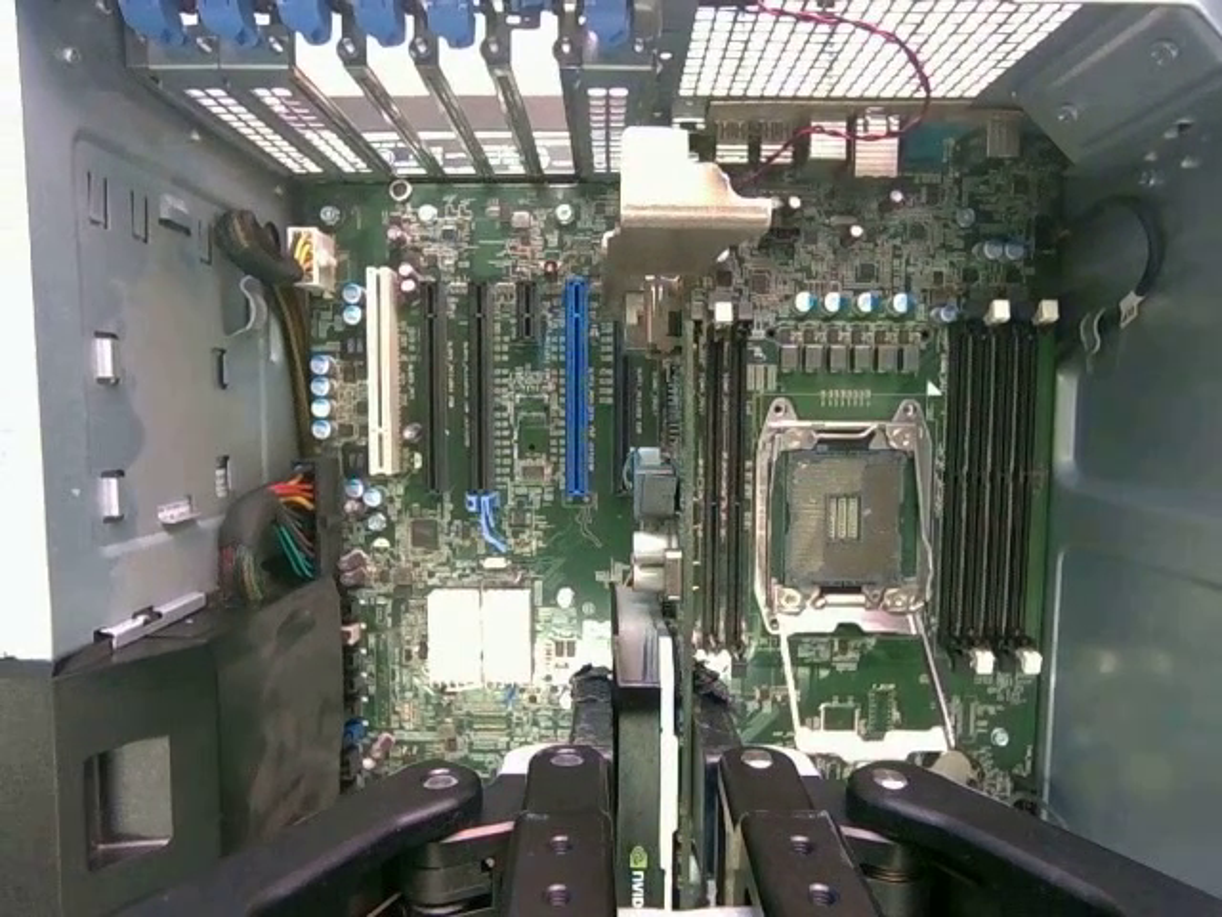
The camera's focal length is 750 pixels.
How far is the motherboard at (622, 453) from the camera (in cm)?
32.5
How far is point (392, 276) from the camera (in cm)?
31.2
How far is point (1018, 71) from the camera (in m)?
0.25
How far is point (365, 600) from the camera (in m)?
0.33
